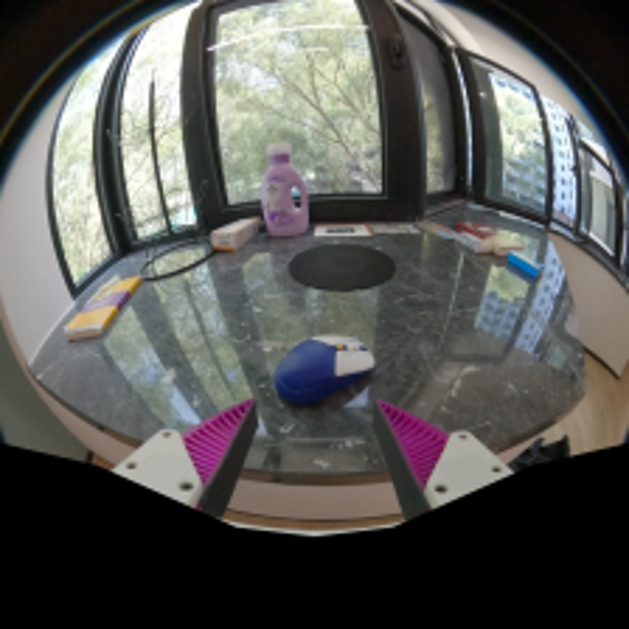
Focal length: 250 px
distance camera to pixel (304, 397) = 9.0in
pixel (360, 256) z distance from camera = 20.4in
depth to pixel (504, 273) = 17.1in
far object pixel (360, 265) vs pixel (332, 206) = pixel (332, 206)
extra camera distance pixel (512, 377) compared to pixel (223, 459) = 5.4in
